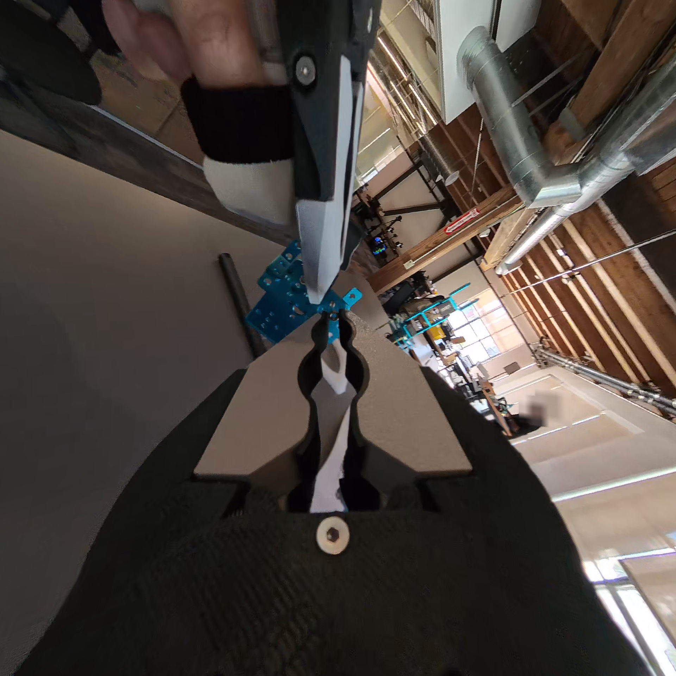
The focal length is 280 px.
Operator: Okay, point (426, 361) versus point (603, 164): which one's closer to the camera?
Robot: The nearer one is point (603, 164).
Operator: Okay, point (526, 19) versus point (593, 499): which one's closer to the camera?
Robot: The nearer one is point (526, 19).
Operator: Okay, point (331, 121) versus point (606, 588): which one's closer to the camera?
Robot: The nearer one is point (331, 121).
Operator: Estimate depth: point (34, 94).
Robot: 159 centimetres, roughly.
Operator: What's the length of the vector from point (331, 121) to point (603, 164)?
Robot: Looks like 319 centimetres.
Operator: Estimate the distance that separates point (526, 19) and point (34, 94).
Robot: roughly 432 centimetres
Operator: In the actual world, point (606, 588) is how far from point (426, 361)?
Robot: They're about 316 centimetres apart.
